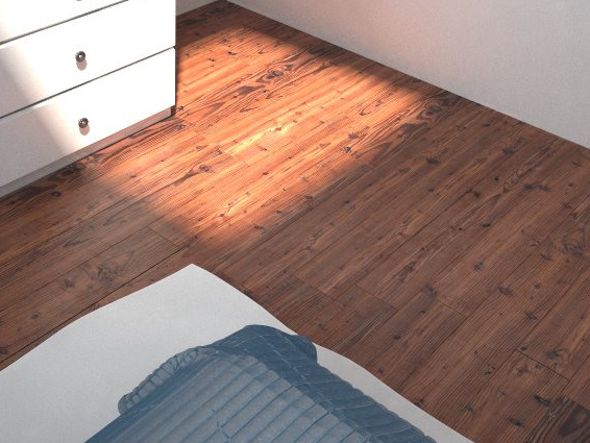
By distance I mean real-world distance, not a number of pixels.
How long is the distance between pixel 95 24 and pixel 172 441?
131 centimetres

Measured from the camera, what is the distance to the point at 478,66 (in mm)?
3053

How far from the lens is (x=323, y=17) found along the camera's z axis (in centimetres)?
341

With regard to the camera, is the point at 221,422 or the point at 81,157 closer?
the point at 221,422

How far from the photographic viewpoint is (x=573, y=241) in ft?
8.32

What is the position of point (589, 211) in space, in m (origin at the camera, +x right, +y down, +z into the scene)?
(0.84, -0.03, 2.65)

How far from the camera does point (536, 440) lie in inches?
78.7

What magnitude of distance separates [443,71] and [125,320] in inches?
60.2

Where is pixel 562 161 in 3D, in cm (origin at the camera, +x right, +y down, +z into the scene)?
(83, -19, 286)

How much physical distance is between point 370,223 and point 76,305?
81cm

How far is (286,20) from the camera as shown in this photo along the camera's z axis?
139 inches

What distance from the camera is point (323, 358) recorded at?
2127 mm

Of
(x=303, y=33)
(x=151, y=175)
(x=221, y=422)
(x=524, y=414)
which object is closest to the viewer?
(x=221, y=422)

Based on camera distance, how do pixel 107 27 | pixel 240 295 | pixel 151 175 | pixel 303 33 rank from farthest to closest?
pixel 303 33 → pixel 151 175 → pixel 107 27 → pixel 240 295

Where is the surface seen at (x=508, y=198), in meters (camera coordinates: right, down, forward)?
(0.62, -0.07, 2.68)

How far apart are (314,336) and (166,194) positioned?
66 centimetres

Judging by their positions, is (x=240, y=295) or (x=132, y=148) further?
(x=132, y=148)

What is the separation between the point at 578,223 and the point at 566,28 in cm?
62

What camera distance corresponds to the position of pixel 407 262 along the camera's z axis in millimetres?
2424

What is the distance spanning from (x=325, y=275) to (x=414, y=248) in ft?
0.88

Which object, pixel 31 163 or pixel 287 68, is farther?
pixel 287 68

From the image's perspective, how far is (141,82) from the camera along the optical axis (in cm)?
271

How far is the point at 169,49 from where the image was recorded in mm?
2754
